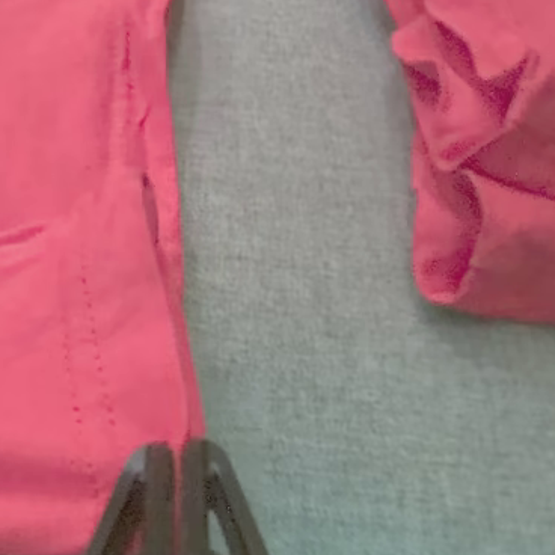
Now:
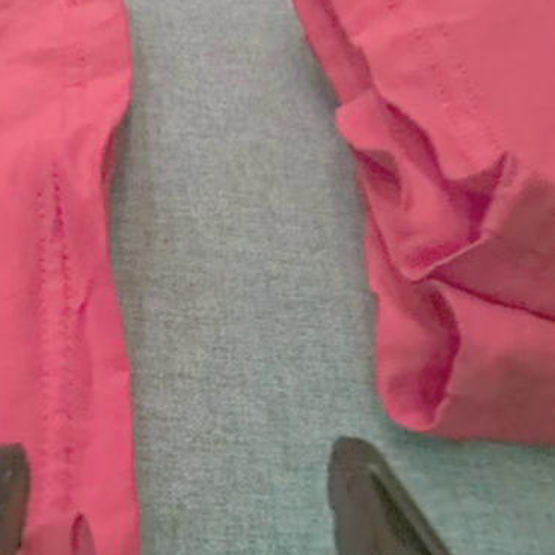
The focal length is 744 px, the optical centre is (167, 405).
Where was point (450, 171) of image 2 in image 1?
[483, 73]
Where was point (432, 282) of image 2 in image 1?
[462, 172]
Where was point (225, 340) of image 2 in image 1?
[279, 230]
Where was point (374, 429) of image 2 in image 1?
[409, 307]
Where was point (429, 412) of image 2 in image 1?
[455, 286]
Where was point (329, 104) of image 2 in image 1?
[387, 31]
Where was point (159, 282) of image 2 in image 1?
[223, 182]
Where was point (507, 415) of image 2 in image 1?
[528, 293]
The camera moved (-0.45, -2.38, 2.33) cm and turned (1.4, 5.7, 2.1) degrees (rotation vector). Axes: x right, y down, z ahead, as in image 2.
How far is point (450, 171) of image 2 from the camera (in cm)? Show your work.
Same point in image 1: (483, 73)
Lens distortion: small
With the camera's turn undone = (483, 73) rotated by (-1.4, -5.7, -2.1) degrees = (385, 96)
Parallax in y = 96 − 171 = -75 px
Pixels from centre = 96 − 405 = -309 px
Depth = (focal length × move down − pixels from centre × move ahead) ÷ parallax = (744 × (-2.38) − (-309) × 2.33) ÷ (-75) = (-1770.72 − (-719.97)) ÷ (-75) = -1050.75 ÷ (-75) = 14.0 cm
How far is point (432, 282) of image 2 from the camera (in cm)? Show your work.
Same point in image 1: (462, 172)
Lens distortion: small
With the camera's turn undone = (462, 172) rotated by (-1.4, -5.7, -2.1) degrees = (370, 190)
Parallax in y = 190 − 282 = -92 px
Pixels from centre = 190 − 405 = -215 px
Depth = (focal length × move down − pixels from centre × move ahead) ÷ parallax = (744 × (-2.38) − (-215) × 2.33) ÷ (-92) = (-1770.72 − (-500.95)) ÷ (-92) = -1269.77 ÷ (-92) = 13.8 cm
